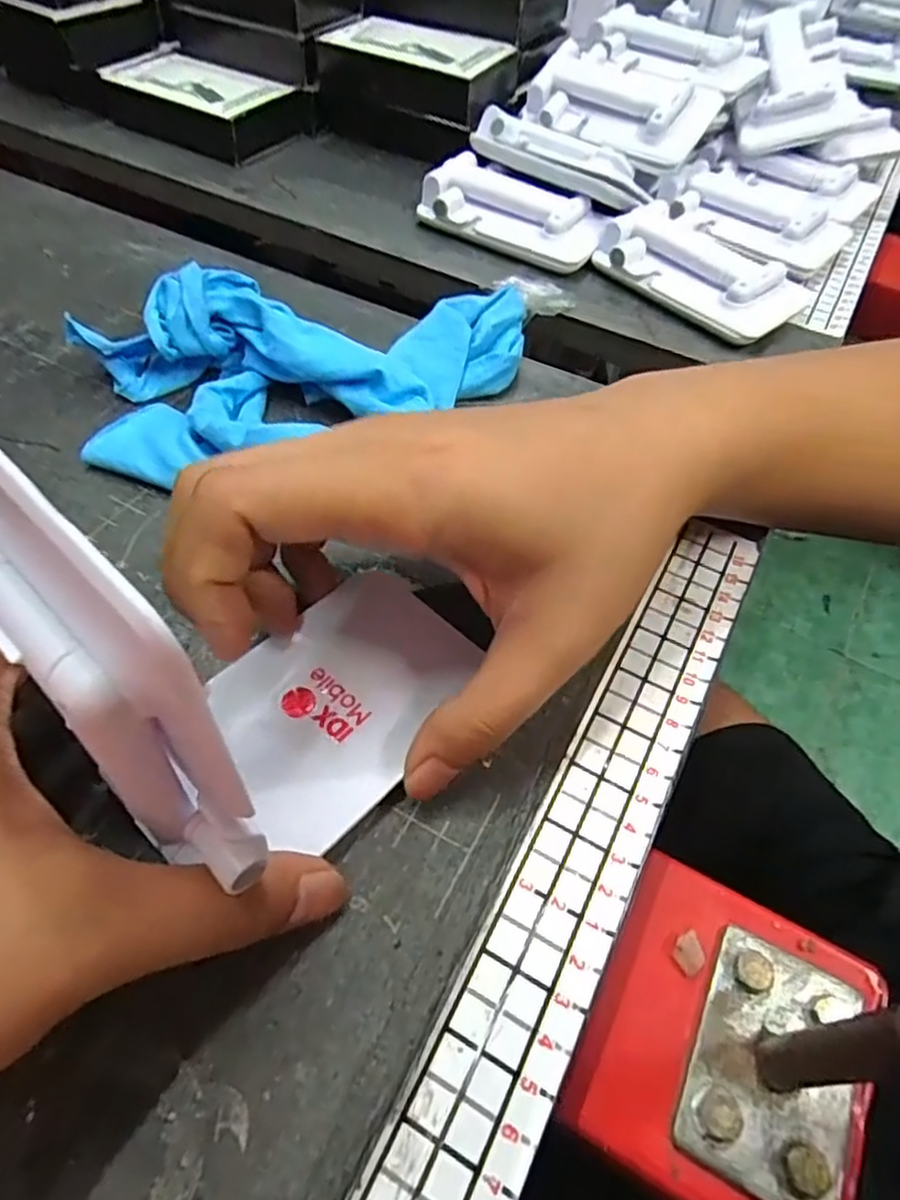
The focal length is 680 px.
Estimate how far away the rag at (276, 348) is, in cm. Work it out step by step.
Endpoints: (81, 449), (525, 319)
Physical size: about 21.1 cm
Size in the image = sqrt((525 - 81)^2 + (449 - 319)^2) = 463 px
Distance = focal length * physical size / size in the image = 680 * 21.1 / 463 = 31.0 cm
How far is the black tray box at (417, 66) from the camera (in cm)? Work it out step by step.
Endpoints: (315, 40), (516, 86)
Physical size: about 13.8 cm
Size in the image = sqrt((516 - 315)^2 + (86 - 40)^2) = 206 px
Distance = focal length * physical size / size in the image = 680 * 13.8 / 206 = 45.6 cm
